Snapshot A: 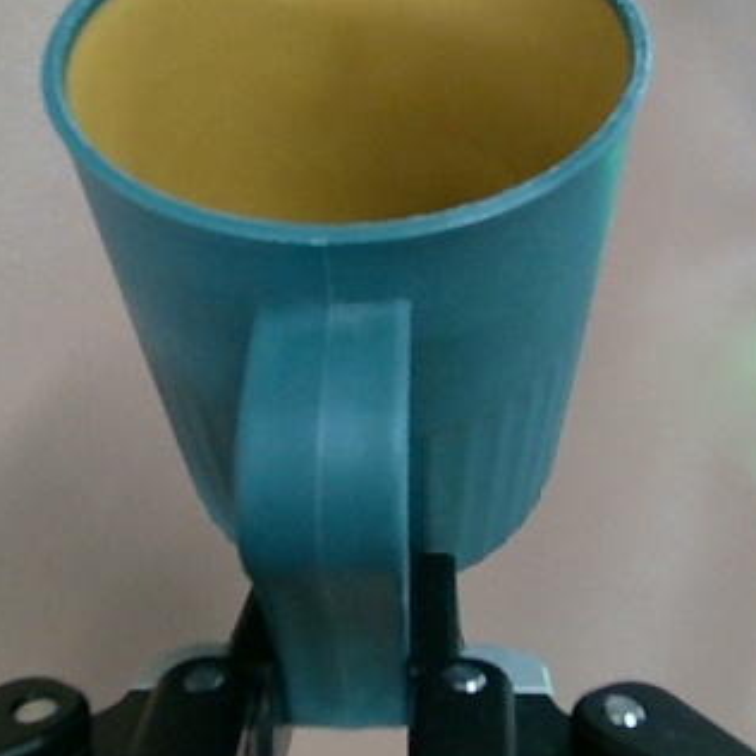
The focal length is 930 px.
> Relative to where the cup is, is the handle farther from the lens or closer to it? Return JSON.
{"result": "closer"}
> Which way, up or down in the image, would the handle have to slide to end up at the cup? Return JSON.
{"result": "up"}
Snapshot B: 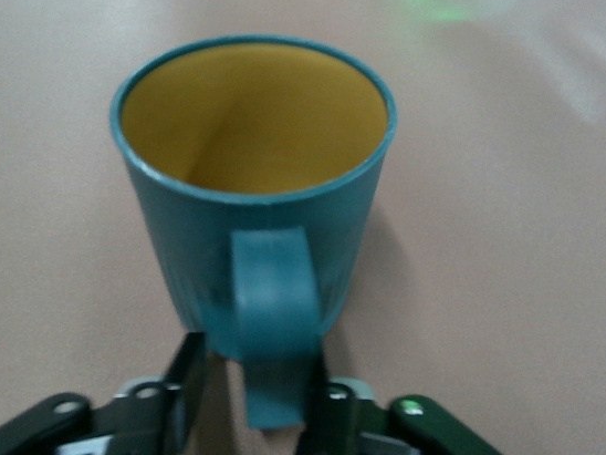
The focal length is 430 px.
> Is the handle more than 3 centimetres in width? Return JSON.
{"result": false}
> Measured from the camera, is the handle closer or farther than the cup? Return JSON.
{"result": "closer"}
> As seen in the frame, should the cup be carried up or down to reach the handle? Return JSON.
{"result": "down"}
